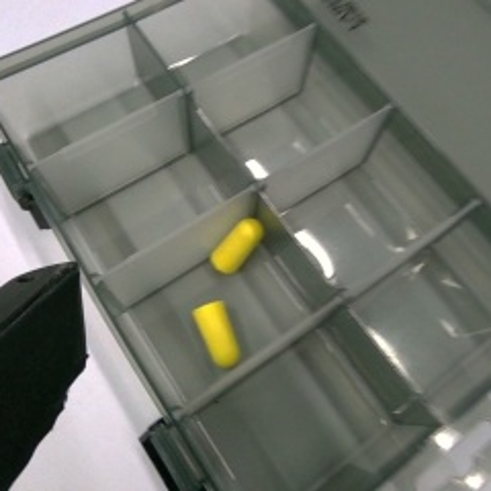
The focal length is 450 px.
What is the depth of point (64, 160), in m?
0.158
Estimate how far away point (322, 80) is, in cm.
22.1
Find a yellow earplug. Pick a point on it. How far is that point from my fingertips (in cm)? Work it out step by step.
Where the fingertips would meet: pixel (284, 271), depth ≈ 11.2 cm
Yellow earplug: pixel (232, 250), depth ≈ 17.1 cm
Forward = object depth - fingertip depth = 17.1 - 11.2 = 5.9 cm
Right of the fingertips ≈ -1.5 cm
Down from the fingertips ≈ -0.4 cm
Total distance = sqrt(forward^2 + right^2 + down^2) = sqrt(5.9^2 + (-1.5)^2 + (-0.4)^2) = 6.1 cm
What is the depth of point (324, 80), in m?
0.221
